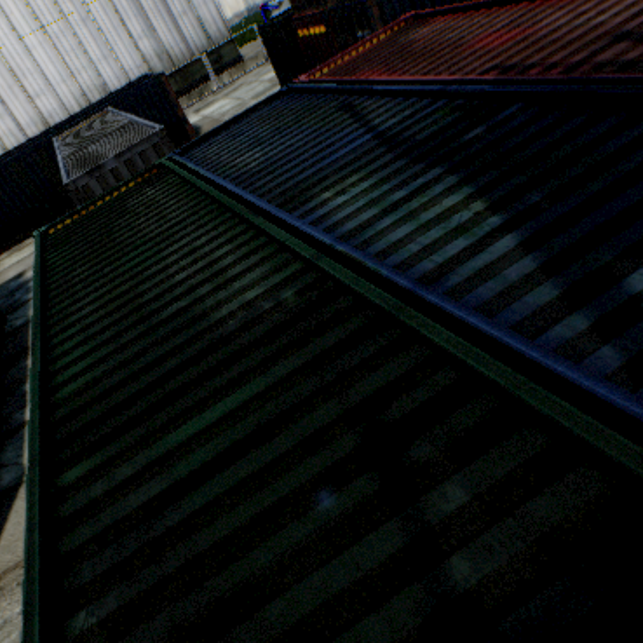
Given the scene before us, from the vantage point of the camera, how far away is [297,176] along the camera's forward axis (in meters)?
6.52

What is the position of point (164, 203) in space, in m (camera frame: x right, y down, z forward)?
(-2.21, -1.61, 7.99)

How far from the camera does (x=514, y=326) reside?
9.71 ft

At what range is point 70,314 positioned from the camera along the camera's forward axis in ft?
19.4

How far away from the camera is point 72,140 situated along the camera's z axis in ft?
66.0

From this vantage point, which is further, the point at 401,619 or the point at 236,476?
the point at 236,476

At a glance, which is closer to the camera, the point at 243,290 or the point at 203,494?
the point at 203,494

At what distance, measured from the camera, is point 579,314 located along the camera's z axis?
2837mm

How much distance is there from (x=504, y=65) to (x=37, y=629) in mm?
6797

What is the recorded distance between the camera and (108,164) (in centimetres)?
1260

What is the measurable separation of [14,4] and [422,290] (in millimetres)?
40038

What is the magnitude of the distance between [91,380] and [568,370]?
11.7ft

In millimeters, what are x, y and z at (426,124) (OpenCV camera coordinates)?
(1069, -1991, 6072)

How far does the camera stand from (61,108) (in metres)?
35.5

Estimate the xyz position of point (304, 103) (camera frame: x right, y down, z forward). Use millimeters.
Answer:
(-297, -3413, 9365)

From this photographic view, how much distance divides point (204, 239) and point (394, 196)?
2.18 m

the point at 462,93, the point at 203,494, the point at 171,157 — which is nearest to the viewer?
the point at 203,494

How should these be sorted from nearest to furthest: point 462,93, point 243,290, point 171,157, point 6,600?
point 243,290, point 462,93, point 6,600, point 171,157

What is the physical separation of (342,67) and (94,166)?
584 centimetres

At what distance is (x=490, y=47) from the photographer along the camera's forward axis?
7373 millimetres

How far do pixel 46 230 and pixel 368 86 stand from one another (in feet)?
18.6

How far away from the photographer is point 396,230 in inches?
173

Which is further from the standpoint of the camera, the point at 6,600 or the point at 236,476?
the point at 6,600
